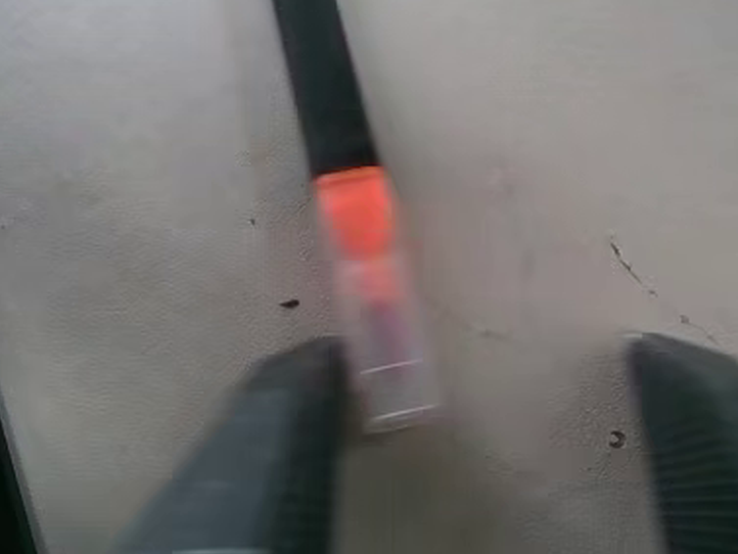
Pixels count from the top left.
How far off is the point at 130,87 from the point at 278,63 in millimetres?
22mm.

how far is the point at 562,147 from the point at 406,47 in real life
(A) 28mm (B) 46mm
A

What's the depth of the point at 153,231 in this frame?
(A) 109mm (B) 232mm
A

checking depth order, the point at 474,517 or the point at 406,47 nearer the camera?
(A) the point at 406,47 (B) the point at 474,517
B

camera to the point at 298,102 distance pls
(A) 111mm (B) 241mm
A

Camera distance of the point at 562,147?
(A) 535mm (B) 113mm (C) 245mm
B

